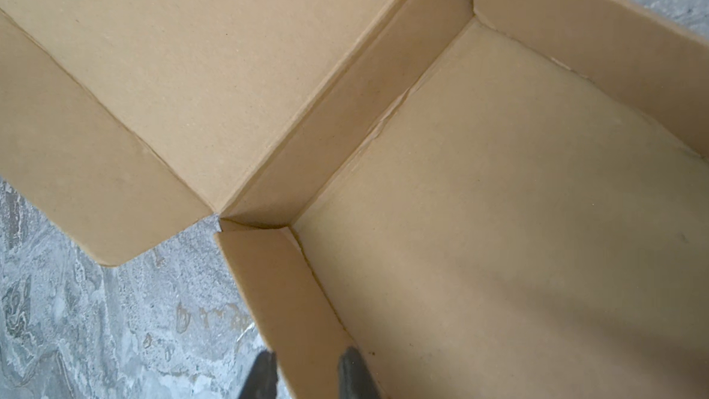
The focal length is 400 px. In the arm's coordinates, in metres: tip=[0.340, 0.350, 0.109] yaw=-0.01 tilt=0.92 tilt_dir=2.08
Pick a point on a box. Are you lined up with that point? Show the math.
Box: at (516, 189)
Going straight down, the gripper lands at: (432, 332)
Offset right in the image ≈ 0.039 m
Offset up in the image ≈ 0.053 m
Image right, in the arm's axes = (cos(yaw), sin(yaw)) = (cos(-0.01), sin(-0.01)) = (1.000, -0.010)
Image up, in the arm's axes = (-sin(yaw), cos(yaw)) = (0.010, 1.000)
Move = offset right × image right + offset up × image up = 0.039 × (1.000, -0.010) + 0.053 × (0.010, 1.000) = (0.040, 0.053) m
Goal = tip + move = (0.340, 0.350) + (0.040, 0.053) = (0.380, 0.403) m
Distance to move = √(0.040² + 0.053²) = 0.066 m
Lined up (within 0.02 m)? 0.066 ≥ 0.02, so no
